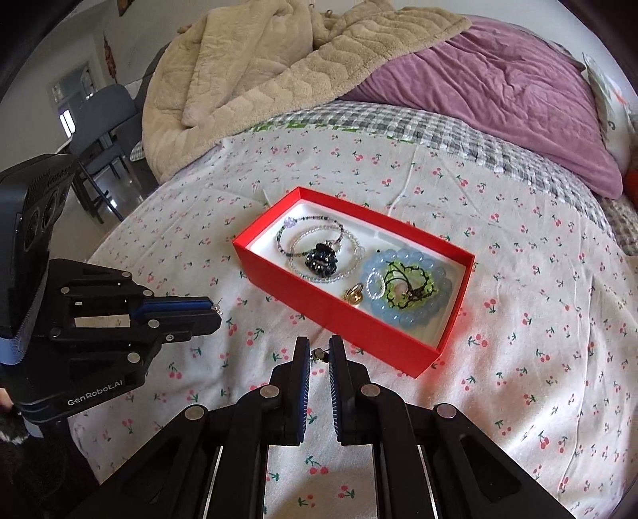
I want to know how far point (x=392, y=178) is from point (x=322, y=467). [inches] 13.3 in
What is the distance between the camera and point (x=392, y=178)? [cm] 31.0 cm
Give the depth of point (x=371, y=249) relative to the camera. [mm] 202 mm
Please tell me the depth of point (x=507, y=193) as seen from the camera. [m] 0.250 m
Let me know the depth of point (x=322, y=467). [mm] 137 mm
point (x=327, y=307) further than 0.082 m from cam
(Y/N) Y
